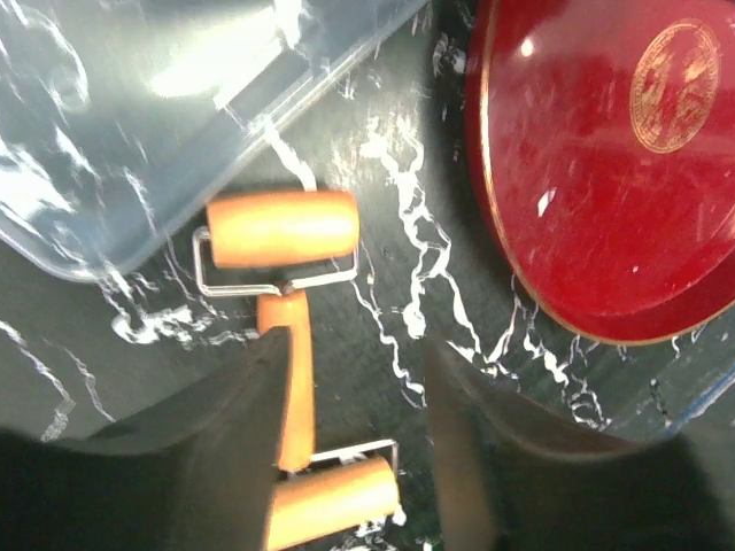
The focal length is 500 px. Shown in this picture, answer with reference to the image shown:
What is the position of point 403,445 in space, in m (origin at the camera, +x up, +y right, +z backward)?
(-0.102, 0.022, -0.295)

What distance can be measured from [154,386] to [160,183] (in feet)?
0.303

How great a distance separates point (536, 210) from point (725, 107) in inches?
5.92

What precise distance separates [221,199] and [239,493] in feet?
0.436

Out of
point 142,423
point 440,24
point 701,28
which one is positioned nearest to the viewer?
point 142,423

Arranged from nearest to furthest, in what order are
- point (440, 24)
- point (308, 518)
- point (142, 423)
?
1. point (142, 423)
2. point (440, 24)
3. point (308, 518)

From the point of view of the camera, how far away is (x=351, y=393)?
268mm

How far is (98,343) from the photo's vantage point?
0.685 ft

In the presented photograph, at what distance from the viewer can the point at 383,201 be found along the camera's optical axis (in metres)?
0.241

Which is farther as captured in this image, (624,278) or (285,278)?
(624,278)

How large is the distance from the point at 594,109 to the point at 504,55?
67mm

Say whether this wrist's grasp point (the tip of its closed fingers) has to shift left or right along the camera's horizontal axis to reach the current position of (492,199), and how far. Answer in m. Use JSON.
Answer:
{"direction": "right", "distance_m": 0.062}

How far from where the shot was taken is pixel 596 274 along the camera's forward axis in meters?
0.309

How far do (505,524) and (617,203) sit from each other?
0.277 meters

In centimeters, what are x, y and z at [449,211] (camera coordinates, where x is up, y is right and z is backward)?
(3.3, 4.2, -25.8)

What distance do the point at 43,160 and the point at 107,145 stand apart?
0.023 meters

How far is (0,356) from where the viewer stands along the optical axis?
0.640 ft

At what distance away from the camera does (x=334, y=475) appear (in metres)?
0.262

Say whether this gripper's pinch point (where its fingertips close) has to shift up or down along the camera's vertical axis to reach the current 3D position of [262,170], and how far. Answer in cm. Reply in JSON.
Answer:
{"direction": "up", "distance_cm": 6.4}

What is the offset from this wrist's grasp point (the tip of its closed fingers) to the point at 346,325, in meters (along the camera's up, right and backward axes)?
(-0.006, -0.006, -0.105)

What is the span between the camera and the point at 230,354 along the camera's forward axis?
0.234m

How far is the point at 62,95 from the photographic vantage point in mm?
178

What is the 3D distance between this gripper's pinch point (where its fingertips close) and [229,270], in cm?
9.3

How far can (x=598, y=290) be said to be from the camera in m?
0.314

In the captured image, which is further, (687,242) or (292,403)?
(687,242)

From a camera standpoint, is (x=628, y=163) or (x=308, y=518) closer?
(x=308, y=518)

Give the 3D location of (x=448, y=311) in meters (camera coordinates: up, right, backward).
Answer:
(-0.020, 0.045, -0.277)
